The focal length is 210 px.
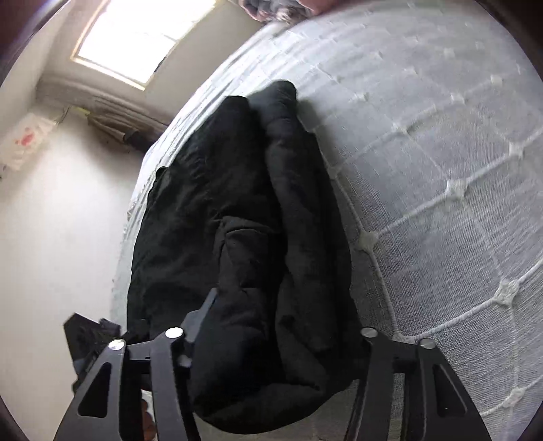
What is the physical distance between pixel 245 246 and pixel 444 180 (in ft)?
0.443

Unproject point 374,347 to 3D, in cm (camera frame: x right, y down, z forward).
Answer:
(3.9, 4.2, 6.6)

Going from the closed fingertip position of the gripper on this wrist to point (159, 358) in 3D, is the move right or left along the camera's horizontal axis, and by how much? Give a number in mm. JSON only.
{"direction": "left", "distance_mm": 41}

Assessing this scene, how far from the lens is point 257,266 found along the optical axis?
0.380 feet

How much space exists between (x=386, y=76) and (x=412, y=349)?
0.790 feet

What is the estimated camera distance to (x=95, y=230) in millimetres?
1479

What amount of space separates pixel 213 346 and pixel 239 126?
0.605 feet

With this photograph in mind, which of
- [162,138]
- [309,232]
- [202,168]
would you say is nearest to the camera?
[309,232]

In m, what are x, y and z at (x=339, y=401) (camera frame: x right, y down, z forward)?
(0.044, 0.107, 0.100)

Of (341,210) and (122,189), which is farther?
(122,189)

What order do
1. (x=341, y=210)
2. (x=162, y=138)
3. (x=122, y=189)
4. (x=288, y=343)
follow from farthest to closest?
(x=122, y=189), (x=162, y=138), (x=341, y=210), (x=288, y=343)

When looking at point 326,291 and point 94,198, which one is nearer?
point 326,291

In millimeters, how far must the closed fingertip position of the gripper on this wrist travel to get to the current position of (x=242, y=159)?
113

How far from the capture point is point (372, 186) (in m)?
0.135

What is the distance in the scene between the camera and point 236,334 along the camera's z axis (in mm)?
85

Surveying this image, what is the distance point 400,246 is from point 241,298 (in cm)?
9.7

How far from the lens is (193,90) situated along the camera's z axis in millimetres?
1954

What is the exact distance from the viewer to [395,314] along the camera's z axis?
0.331ft

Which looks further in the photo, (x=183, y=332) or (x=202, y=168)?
(x=202, y=168)

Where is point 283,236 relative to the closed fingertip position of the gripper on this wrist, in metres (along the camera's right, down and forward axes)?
(0.006, -0.038, 0.004)

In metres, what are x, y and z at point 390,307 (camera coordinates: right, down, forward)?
(0.069, 0.041, 0.104)

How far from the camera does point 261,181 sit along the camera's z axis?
0.511 ft

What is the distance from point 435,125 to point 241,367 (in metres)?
0.200

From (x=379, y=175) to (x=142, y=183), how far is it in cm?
124.8

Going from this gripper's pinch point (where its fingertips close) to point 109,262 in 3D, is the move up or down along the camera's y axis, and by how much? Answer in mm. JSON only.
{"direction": "down", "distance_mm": 179}

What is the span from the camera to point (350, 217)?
141 mm

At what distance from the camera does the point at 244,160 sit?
0.166 meters
